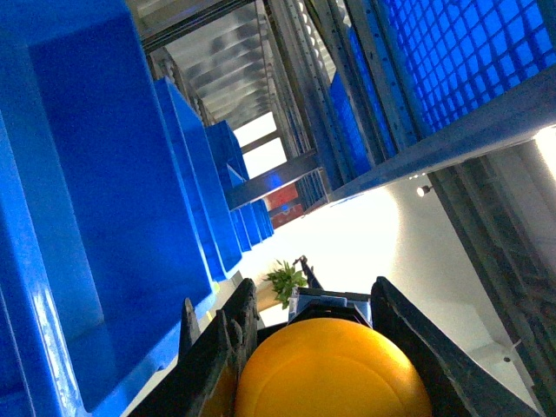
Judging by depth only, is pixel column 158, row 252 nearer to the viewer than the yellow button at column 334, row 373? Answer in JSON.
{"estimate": false}

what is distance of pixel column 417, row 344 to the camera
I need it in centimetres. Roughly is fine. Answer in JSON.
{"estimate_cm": 7}

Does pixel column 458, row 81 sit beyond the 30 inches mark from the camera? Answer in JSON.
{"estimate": false}

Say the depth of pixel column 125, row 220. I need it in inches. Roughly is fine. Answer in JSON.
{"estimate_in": 19}

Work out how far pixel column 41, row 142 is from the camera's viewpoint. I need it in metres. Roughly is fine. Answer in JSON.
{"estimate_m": 0.46}

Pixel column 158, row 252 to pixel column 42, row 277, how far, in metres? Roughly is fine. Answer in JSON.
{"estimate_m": 0.31}

